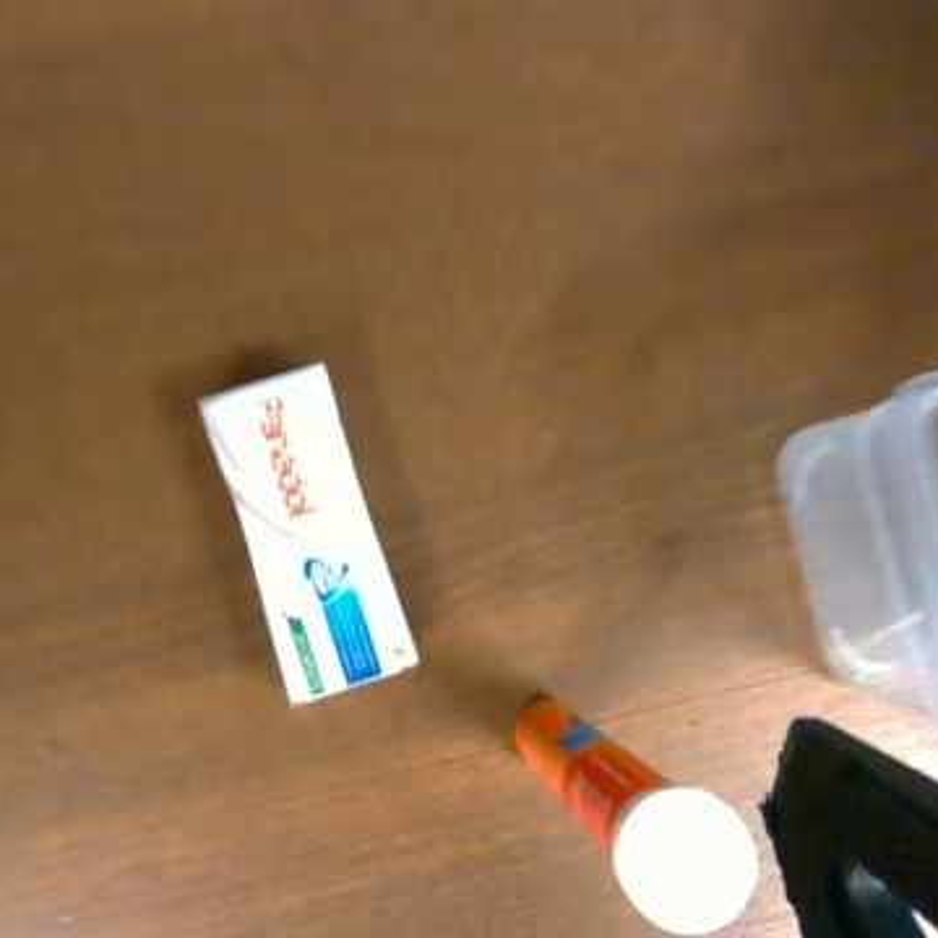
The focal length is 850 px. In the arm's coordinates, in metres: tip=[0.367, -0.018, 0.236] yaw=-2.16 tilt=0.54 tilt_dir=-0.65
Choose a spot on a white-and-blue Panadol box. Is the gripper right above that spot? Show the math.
White-and-blue Panadol box: pixel (345, 642)
Where the gripper would land: (346, 607)
Offset right in the image ≈ 0.000 m
Offset up in the image ≈ -0.013 m
Image right, in the arm's axes = (cos(yaw), sin(yaw)) = (cos(-2.16), sin(-2.16)) = (-0.556, -0.831)
Image up, in the arm's axes = (-sin(yaw), cos(yaw)) = (0.831, -0.556)
Move = offset right * image right + offset up * image up = 0.000 * (-0.556, -0.831) + (-0.013) * (0.831, -0.556) = (-0.011, 0.007) m
New position = tip + move = (0.367, -0.018) + (-0.011, 0.007) = (0.356, -0.011) m
Distance to move = sqrt((-0.011)^2 + 0.007^2) = 0.013 m
Lined up (within 0.02 m)? 0.013 < 0.02, so yes
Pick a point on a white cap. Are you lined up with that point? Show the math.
White cap: pixel (686, 850)
Where the gripper would land: (346, 607)
Offset right in the image ≈ 0.086 m
Offset up in the image ≈ -0.052 m
Image right, in the arm's axes = (cos(yaw), sin(yaw)) = (cos(-2.16), sin(-2.16)) = (-0.556, -0.831)
Image up, in the arm's axes = (-sin(yaw), cos(yaw)) = (0.831, -0.556)
Move = offset right * image right + offset up * image up = 0.086 * (-0.556, -0.831) + (-0.052) * (0.831, -0.556) = (-0.091, -0.043) m
New position = tip + move = (0.367, -0.018) + (-0.091, -0.043) = (0.276, -0.061) m
Distance to move = sqrt((-0.091)^2 + (-0.043)^2) = 0.101 m
Lined up (within 0.02 m)? 0.101 >= 0.02, so no
